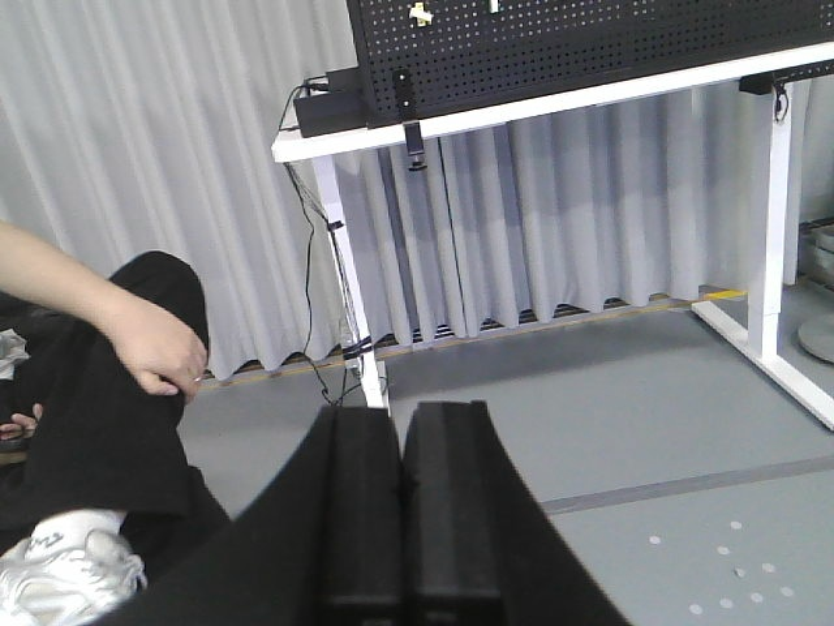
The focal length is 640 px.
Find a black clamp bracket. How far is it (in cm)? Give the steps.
Pixel: (404, 90)
Endpoints: (399, 69), (419, 170)
Apparent size = √((419 - 399)² + (170 - 69)²) = 103 px
Physical size ≈ 17.7 cm
Distance from the camera = focal length · physical size / apparent size = 640 · 17.7 / 103 = 110.0 cm
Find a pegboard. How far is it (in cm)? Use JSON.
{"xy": [476, 58], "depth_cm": 113.5}
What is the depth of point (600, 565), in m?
1.193
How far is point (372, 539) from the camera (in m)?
0.082
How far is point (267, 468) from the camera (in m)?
1.633
